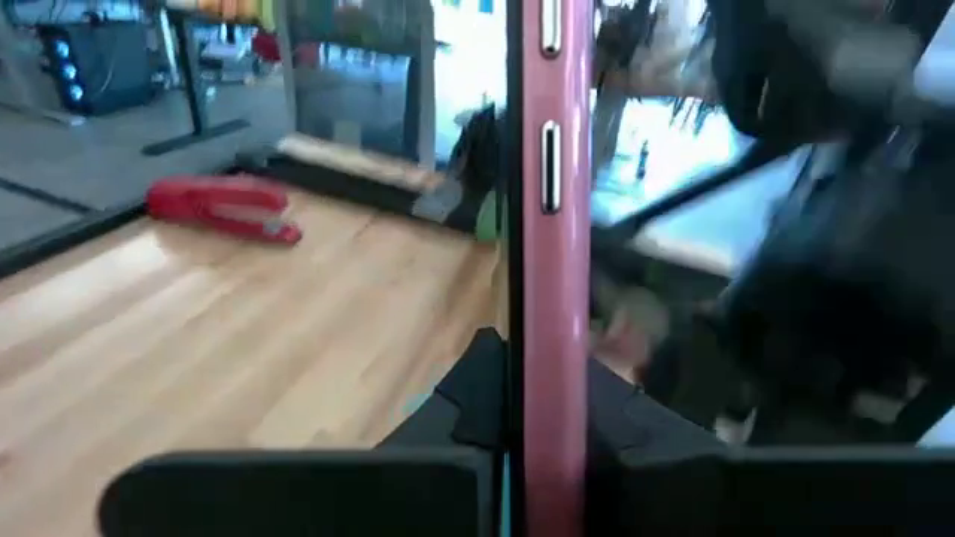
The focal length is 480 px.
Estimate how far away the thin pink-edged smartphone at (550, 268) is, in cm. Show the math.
Actual size ≈ 1.1 cm
Edge pixels: (510, 268), (589, 268)
Apparent size = 589 − 510 = 79 px
Depth = focal length × actual size ÷ apparent size = 480 × 1.1 ÷ 79 = 6.7 cm
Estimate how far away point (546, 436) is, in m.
0.07
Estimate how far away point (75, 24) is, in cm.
300.4
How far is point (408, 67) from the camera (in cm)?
139.5
